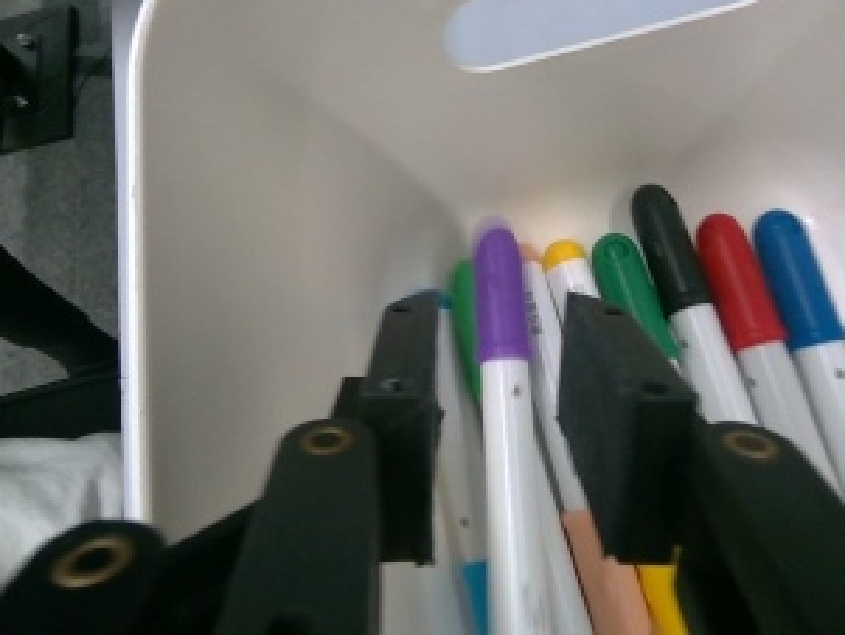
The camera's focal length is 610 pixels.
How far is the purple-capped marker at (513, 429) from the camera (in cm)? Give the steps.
Actual span ≈ 1.4 cm
Endpoints: (485, 431), (533, 429)
Span in the image = √((533 − 485)² + (431 − 429)²) = 48 px
Distance = focal length × actual span ÷ span in the image = 610 × 1.4 ÷ 48 = 17.8 cm
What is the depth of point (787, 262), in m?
0.193
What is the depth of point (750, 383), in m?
0.189
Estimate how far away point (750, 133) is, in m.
0.194
